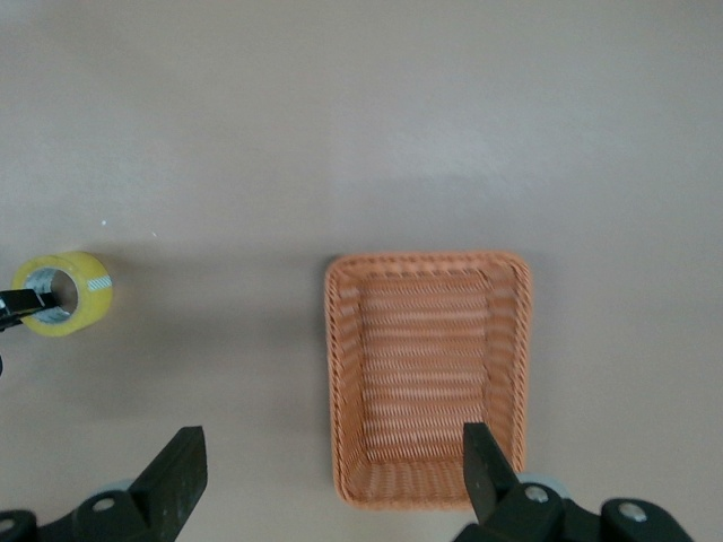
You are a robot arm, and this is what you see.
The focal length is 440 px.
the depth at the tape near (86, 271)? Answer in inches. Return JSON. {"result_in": 22}
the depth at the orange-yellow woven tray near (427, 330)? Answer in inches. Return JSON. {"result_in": 23}
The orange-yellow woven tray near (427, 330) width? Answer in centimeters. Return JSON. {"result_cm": 24}
